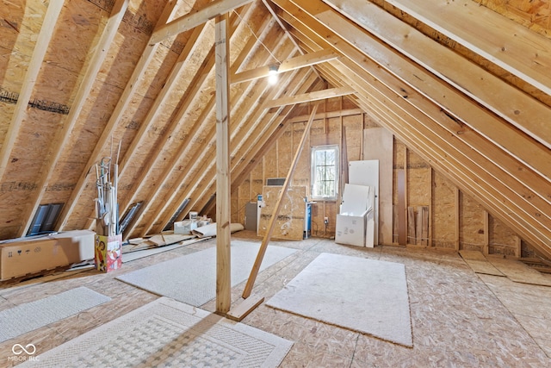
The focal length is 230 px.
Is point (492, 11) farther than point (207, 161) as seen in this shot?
No

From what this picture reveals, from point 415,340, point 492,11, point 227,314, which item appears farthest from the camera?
point 227,314

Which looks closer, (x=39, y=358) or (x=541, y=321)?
(x=39, y=358)

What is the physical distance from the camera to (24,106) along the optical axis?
7.23 feet

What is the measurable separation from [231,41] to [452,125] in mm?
2909

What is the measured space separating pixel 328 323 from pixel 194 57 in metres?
3.41

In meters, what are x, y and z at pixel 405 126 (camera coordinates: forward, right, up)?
(3.15, 1.77, 0.79)

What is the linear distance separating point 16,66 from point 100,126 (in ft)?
2.96

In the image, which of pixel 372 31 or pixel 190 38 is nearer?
pixel 372 31

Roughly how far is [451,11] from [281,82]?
391 cm

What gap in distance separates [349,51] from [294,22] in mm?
1314

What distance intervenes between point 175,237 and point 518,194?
532 centimetres

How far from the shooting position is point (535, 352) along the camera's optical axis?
1.74m

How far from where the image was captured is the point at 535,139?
1.12 m

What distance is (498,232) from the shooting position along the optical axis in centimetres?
430

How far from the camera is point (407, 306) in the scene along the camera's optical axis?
7.82ft

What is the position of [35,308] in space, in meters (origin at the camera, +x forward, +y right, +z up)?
(2.29, -2.38, -1.23)

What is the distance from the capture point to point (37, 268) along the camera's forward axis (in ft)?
9.95

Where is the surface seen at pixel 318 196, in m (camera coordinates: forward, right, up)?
(5.85, 1.08, -0.31)

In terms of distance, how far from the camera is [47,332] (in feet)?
6.32

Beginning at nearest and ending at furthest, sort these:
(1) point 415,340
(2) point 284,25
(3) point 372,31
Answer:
(3) point 372,31
(1) point 415,340
(2) point 284,25

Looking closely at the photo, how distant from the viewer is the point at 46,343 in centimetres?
179

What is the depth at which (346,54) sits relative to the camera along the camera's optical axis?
2.28 m
